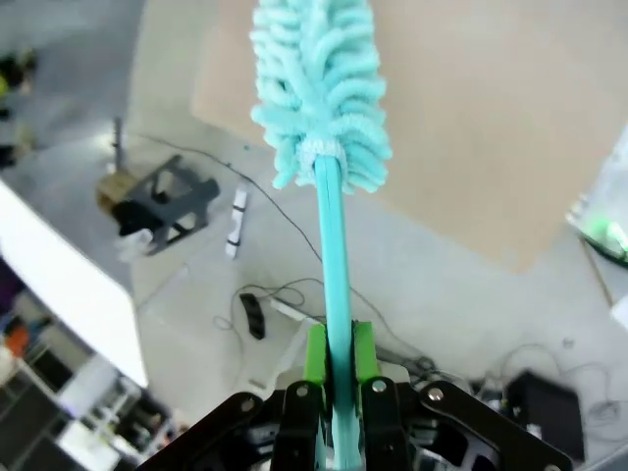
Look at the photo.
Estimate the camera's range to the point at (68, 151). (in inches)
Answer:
around 83.5 in
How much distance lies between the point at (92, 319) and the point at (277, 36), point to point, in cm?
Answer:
around 138.8 cm
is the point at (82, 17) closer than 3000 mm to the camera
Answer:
yes
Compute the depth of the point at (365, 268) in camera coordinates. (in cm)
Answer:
around 165.8 cm
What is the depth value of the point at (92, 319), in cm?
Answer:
around 115.6 cm
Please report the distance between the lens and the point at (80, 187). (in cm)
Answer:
around 224.9 cm
